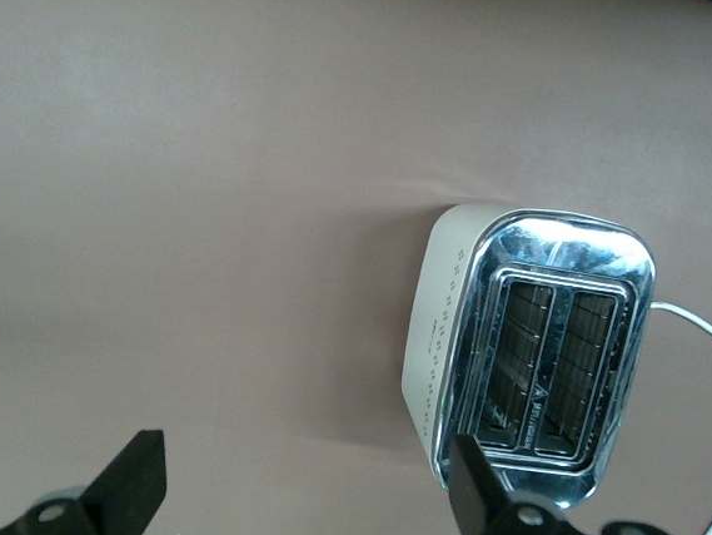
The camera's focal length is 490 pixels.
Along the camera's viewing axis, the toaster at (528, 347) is 39.6 centimeters out.
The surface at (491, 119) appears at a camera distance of 53.4 centimeters.
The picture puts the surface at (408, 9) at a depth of 50.9 centimeters.
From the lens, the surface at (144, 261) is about 52.8 centimeters away.
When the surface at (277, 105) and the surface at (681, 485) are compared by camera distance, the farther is the surface at (681, 485).
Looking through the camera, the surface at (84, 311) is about 53.2 centimeters away.
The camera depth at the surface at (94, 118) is 50.1 centimeters.
